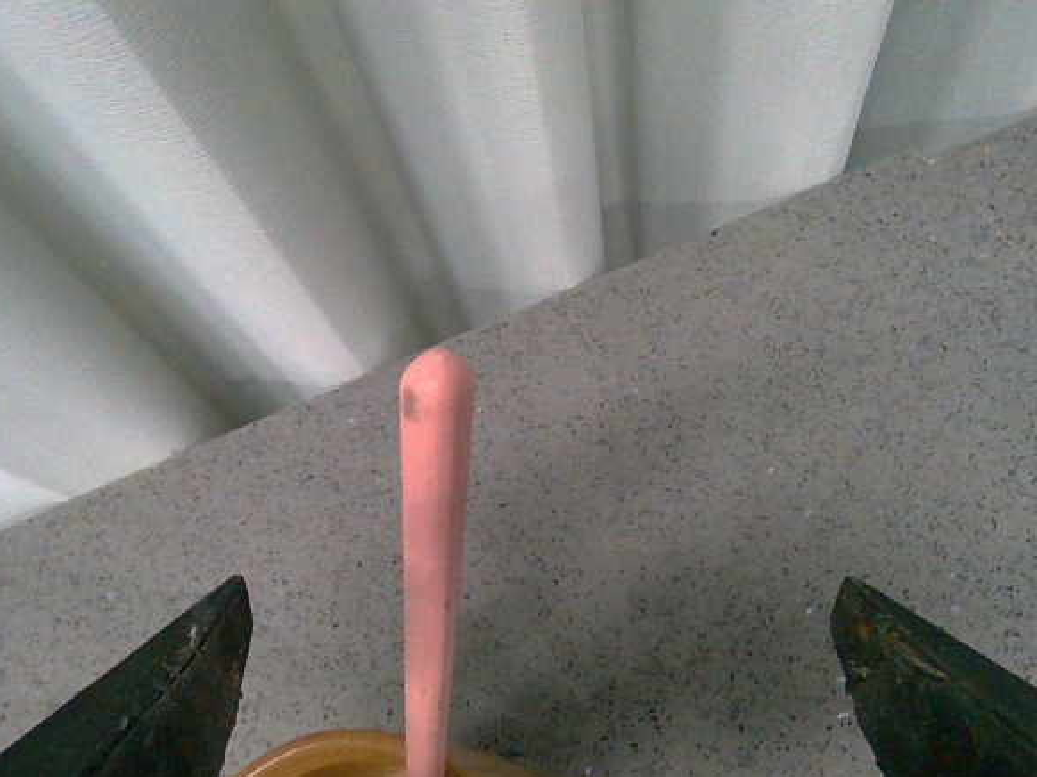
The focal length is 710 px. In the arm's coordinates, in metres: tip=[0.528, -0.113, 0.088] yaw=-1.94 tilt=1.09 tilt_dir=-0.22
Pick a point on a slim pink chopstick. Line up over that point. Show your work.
Slim pink chopstick: at (437, 384)
Spot straight below the gripper: (626, 754)
Offset right in the image ≈ -0.002 m
Offset up in the image ≈ 0.012 m
Image right, in the arm's axes = (cos(yaw), sin(yaw)) = (cos(-1.94), sin(-1.94)) = (-0.361, -0.933)
Image up, in the arm's axes = (-sin(yaw), cos(yaw)) = (0.933, -0.361)
Move = offset right × image right + offset up × image up = -0.002 × (-0.361, -0.933) + 0.012 × (0.933, -0.361) = (0.012, -0.002) m
Target = tip + move = (0.528, -0.113) + (0.012, -0.002) = (0.540, -0.115) m
Distance to move = √(0.012² + (-0.002)²) = 0.012 m
Lined up before moving (within 0.02 m)? 0.012 < 0.02, so yes
